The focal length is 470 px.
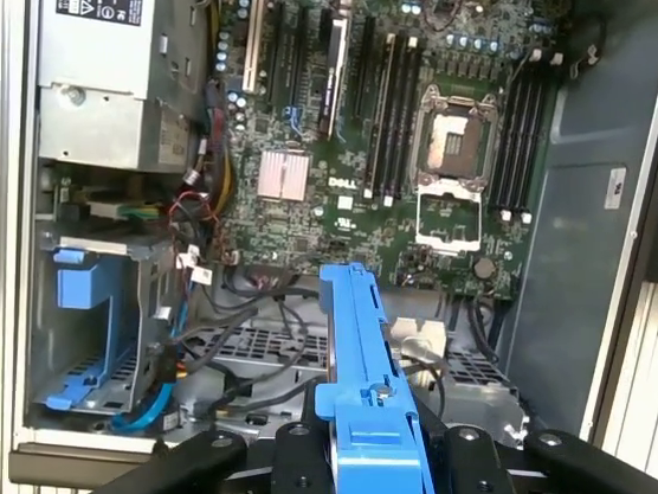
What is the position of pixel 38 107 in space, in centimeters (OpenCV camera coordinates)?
(-18.3, -8.8, 29.1)

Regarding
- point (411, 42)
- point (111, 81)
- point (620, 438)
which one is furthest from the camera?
point (620, 438)

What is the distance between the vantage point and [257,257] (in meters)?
0.463

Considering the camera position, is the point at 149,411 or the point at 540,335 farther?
the point at 540,335

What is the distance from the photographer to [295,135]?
447 mm

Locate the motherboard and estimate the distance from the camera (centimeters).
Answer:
(360, 120), 44.8 centimeters

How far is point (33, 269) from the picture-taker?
1.022 feet

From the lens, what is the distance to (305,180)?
44.5 cm

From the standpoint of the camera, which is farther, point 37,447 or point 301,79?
point 301,79

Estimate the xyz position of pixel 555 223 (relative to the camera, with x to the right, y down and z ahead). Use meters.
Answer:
(0.209, -0.022, 0.434)

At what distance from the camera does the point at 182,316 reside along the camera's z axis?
395 millimetres

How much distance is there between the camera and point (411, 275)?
47.3 cm

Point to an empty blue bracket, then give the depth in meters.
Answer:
(91, 322), 0.407 meters

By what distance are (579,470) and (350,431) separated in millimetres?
49

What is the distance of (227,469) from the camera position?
0.100 m

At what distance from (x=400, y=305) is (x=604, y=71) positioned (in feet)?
0.905

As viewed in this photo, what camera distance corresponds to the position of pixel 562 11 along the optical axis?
44.4 cm

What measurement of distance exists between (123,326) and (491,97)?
0.395m

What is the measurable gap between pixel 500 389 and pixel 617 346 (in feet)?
0.354
